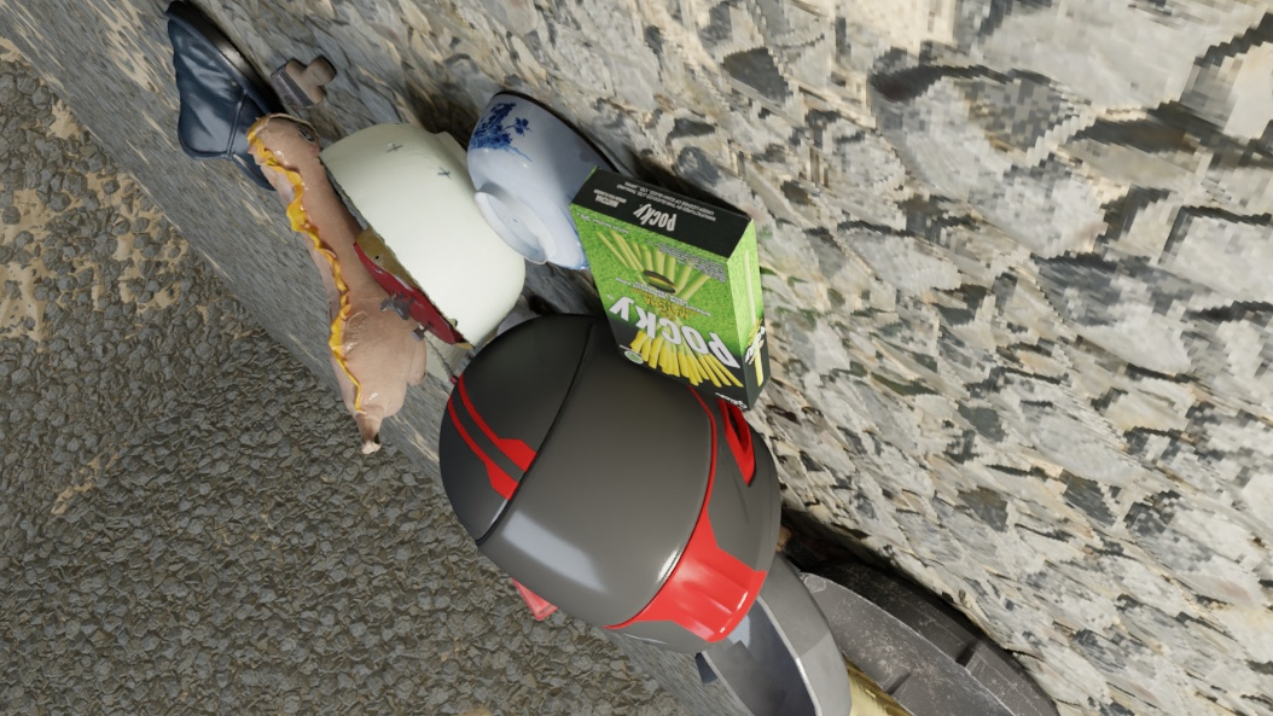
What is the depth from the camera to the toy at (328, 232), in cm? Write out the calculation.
Edges: (258, 120), (380, 448)
Actual size across the line of sight ≈ 28.4 cm
Size in pixels = sqrt((380 - 258)^2 + (448 - 120)^2) = 350 px
Focal length ≈ 1110 px
Depth = focal length * actual size / size in pixels = 1110 * 28.4 / 350 = 90.1 cm
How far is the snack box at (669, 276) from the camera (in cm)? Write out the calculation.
Edges: (595, 170), (751, 407)
Actual size across the line of sight ≈ 14.2 cm
Size in pixels = sqrt((751 - 595)^2 + (407 - 170)^2) = 284 px
Depth = focal length * actual size / size in pixels = 1110 * 14.2 / 284 = 55.5 cm
